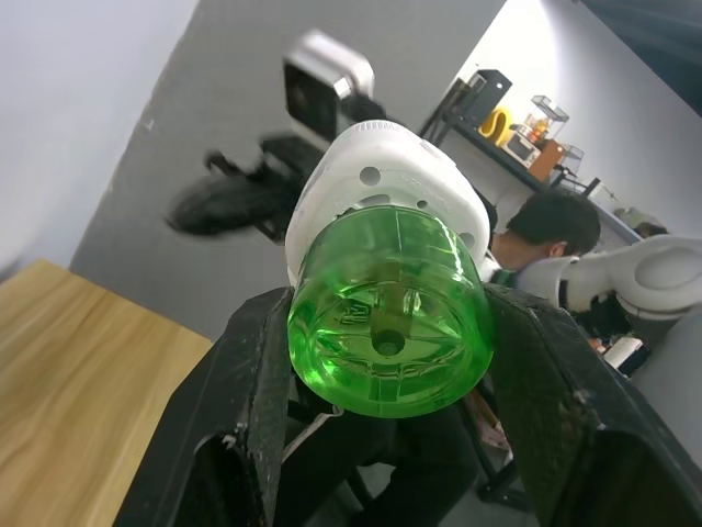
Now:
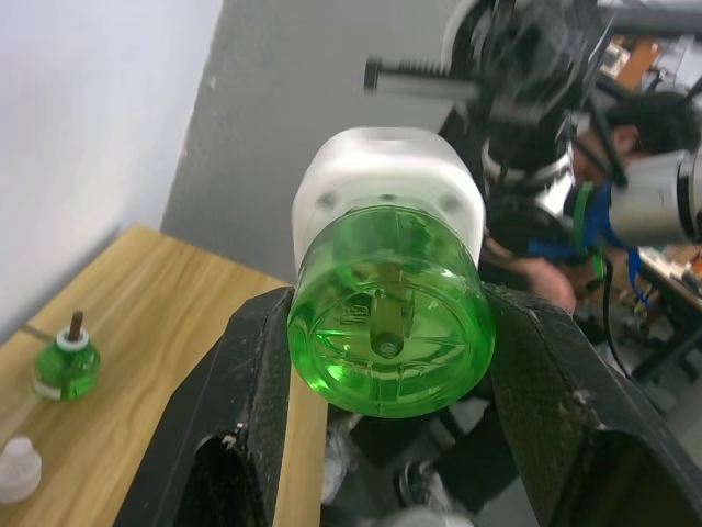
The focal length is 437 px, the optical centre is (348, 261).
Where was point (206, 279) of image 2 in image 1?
[113, 325]
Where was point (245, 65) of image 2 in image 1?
[186, 115]
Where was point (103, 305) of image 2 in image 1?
out of view
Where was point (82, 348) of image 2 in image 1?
out of view
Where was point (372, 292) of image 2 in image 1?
moved
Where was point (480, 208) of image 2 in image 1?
moved
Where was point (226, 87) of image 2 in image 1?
[164, 132]
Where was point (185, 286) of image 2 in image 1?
[88, 331]
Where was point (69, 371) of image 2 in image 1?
out of view
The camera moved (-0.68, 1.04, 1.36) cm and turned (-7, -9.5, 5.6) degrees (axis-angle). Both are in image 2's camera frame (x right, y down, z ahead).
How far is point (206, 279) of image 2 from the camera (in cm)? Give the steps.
Same point in image 1: (113, 325)
Lens distortion: small
Without the rotation = (113, 325) rotated by (7, 9.5, -5.6) degrees = (206, 286)
Disparity in y = 286 - 279 = 7 px, too small to triangulate
Depth by eye ≈ 52.7 cm
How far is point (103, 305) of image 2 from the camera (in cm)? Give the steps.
Same point in image 1: out of view, so can't triangulate
Depth by eye ≈ 42.5 cm
